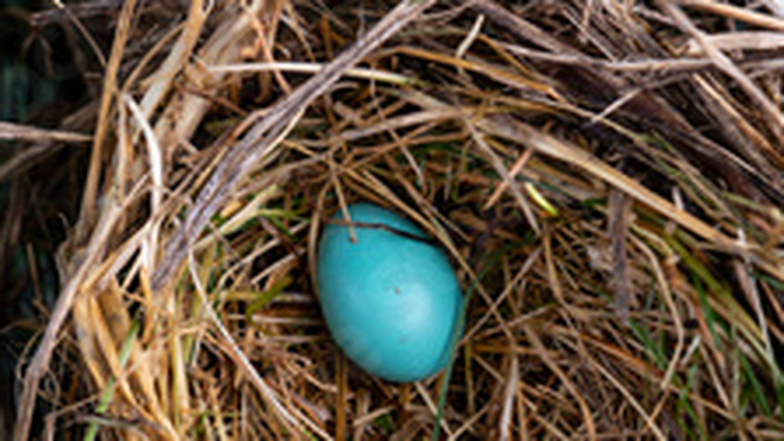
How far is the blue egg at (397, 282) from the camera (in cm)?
42.7
